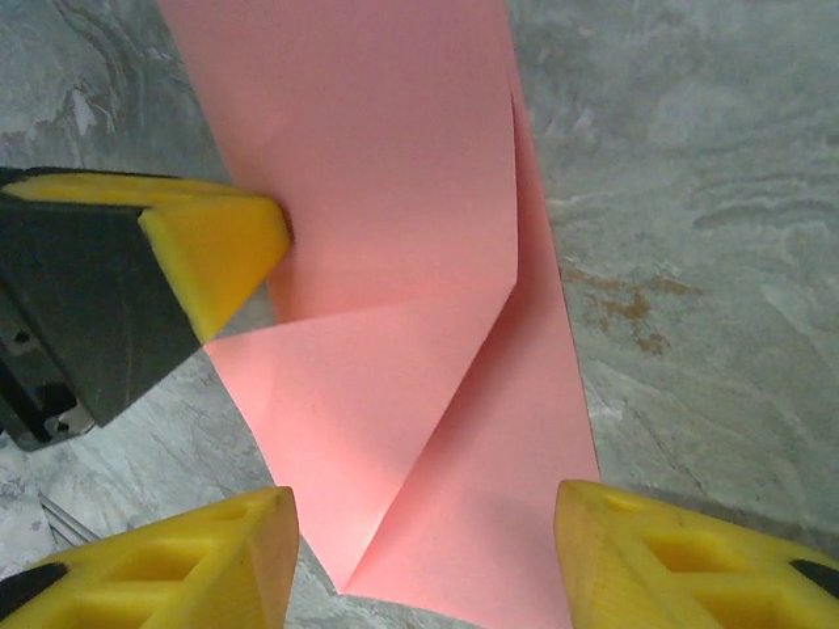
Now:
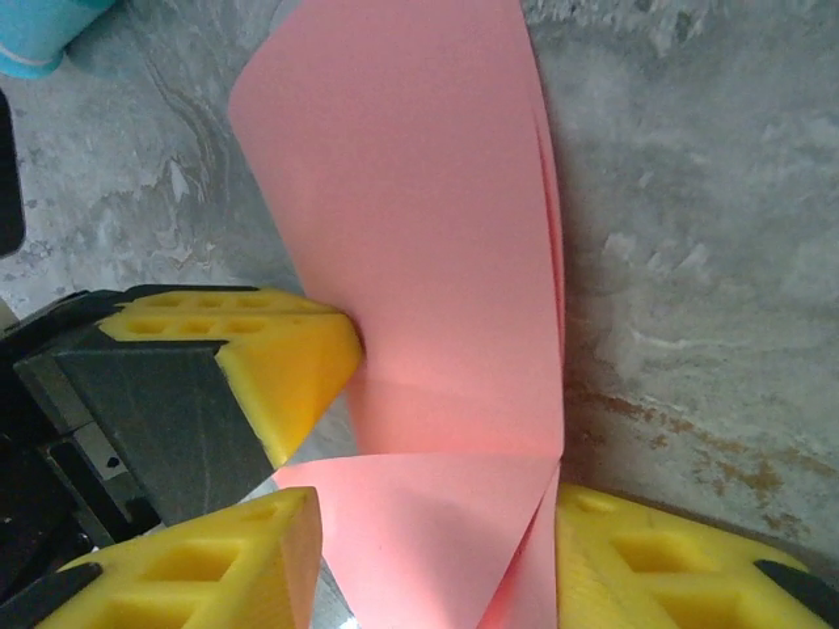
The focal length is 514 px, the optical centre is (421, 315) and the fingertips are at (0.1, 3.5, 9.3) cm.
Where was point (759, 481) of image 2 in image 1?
[634, 311]
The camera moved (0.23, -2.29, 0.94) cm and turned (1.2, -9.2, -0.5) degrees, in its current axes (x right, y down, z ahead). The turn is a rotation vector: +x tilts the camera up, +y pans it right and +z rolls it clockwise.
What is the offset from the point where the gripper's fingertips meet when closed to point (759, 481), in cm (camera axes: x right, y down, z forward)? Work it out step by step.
In image 1: (634, 311)
Lens distortion: small
Corrected for the turn = (634, 311) rotated by (-1.2, 9.2, 0.5) degrees = (739, 324)
Shift in y = 324 − 481 = -157 px
Pixels from centre = 324 − 315 = 9 px
Depth = (focal length × move down − pixels from centre × move ahead) / shift = (514 × (-2.29) − 9 × 0.94) / (-157) = (-1177.06 − 8.46) / (-157) = -1185.52 / (-157) = 7.6 cm
Right of the camera = (x − centre x) × depth / focal length = (759 − 421) × 7.6 / 514 = 5.0 cm
Down from the camera = (y − centre y) × depth / focal length = (481 − 315) × 7.6 / 514 = 2.5 cm
Offset = (right, down, depth) − fingertips = (5.0, 2.5, 7.6) − (0.1, 3.5, 9.3) = (4.9, -1.0, -1.7) cm
Would closing now pinch that exact spot? maybe
